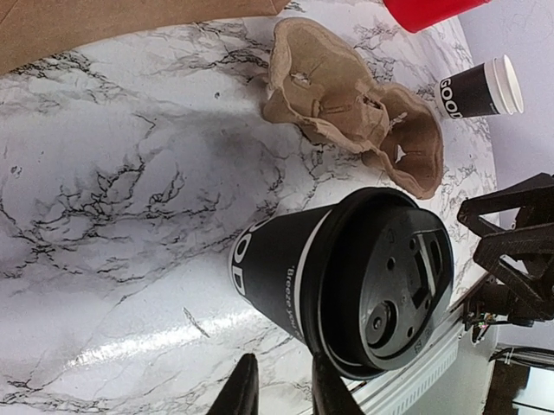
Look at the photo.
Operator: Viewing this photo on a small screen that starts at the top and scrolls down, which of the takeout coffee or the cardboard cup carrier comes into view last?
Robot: the takeout coffee
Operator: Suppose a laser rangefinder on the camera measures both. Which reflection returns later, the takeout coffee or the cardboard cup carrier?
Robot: the cardboard cup carrier
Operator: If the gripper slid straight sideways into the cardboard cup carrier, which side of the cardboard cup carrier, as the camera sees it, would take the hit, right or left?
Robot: left
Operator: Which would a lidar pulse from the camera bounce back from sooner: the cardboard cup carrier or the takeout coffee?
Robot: the takeout coffee
